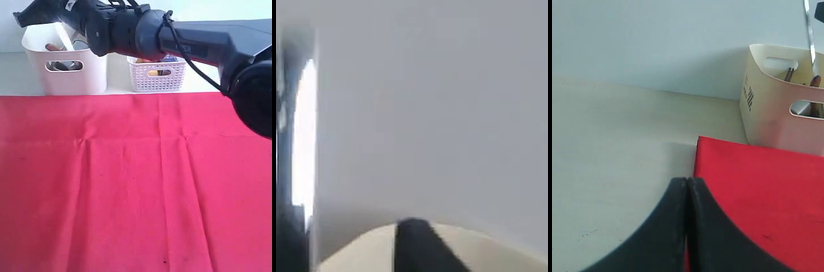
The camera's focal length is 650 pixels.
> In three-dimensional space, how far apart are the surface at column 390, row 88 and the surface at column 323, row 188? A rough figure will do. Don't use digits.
Eight centimetres.
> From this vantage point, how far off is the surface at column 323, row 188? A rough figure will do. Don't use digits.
Thirty-seven centimetres.
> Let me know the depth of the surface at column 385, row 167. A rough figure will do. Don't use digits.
Thirty-five centimetres.
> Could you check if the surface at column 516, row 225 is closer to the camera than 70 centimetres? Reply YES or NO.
YES.
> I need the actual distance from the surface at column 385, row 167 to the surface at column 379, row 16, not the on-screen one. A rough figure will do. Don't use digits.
Eight centimetres.
